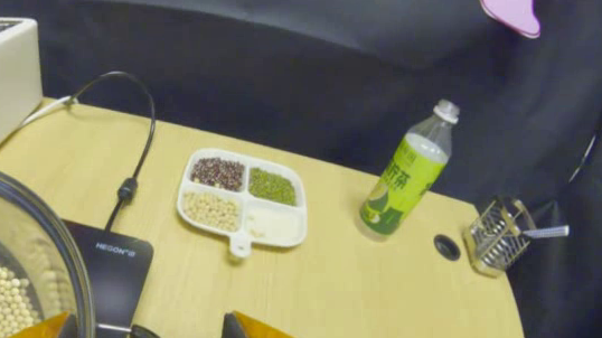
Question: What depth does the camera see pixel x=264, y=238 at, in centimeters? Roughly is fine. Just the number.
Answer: 36

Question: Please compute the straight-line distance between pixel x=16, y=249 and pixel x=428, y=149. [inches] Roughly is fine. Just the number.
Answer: 15

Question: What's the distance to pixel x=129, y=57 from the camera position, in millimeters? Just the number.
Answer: 521

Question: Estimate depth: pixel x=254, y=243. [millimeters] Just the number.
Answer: 364

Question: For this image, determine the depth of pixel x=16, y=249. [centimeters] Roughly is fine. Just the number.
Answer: 18

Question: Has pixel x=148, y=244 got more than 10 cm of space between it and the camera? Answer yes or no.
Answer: Yes

